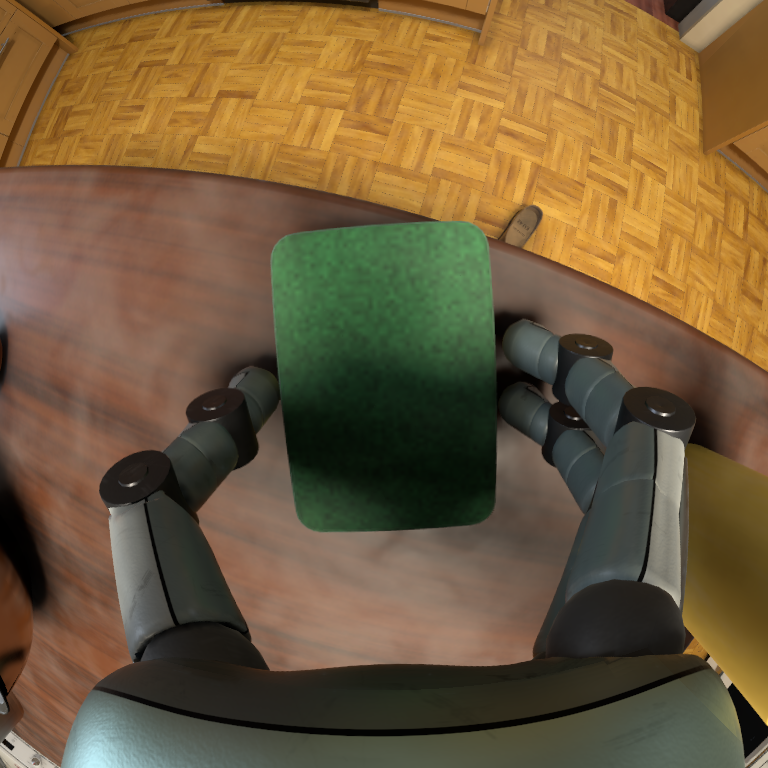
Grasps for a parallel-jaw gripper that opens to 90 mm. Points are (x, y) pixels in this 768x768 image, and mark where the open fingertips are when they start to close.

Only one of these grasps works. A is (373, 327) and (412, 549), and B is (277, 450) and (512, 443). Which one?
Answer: B

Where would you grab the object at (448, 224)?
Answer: [[268, 383], [508, 368]]

